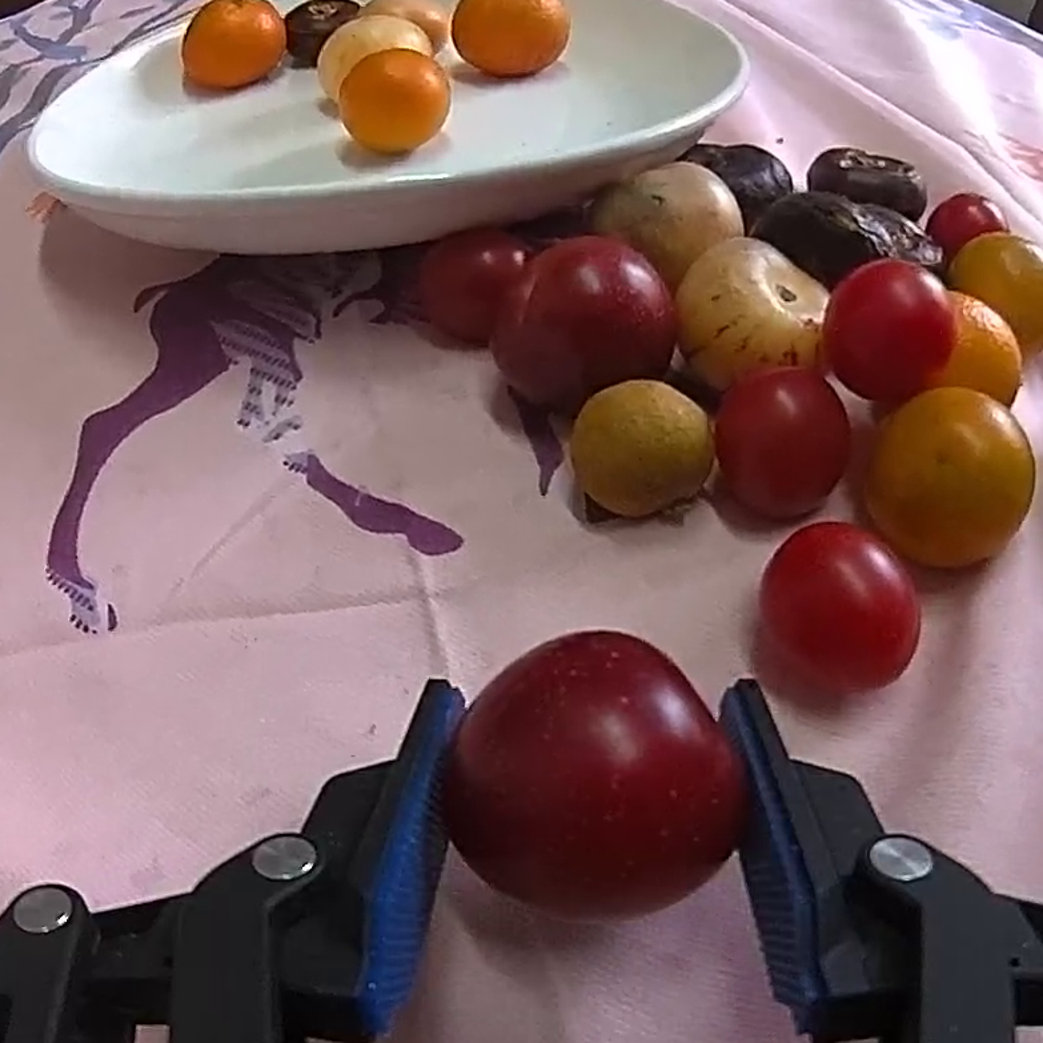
Query: how far apart the white plate at [168, 163] and the small red tomato at [834, 602]
Use cm. Format: JSON
Result: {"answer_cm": 26.0}
Query: Let me know the depth of the small red tomato at [834, 602]. Use cm. Format: JSON
Result: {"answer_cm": 13.4}
Query: The round glossy red tomato at [782, 434] less wide than 5cm? Format: JSON
Result: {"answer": true}
Query: Which is the far one, the round glossy red tomato at [782, 434] or the white plate? Format: JSON
Result: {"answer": "white plate"}
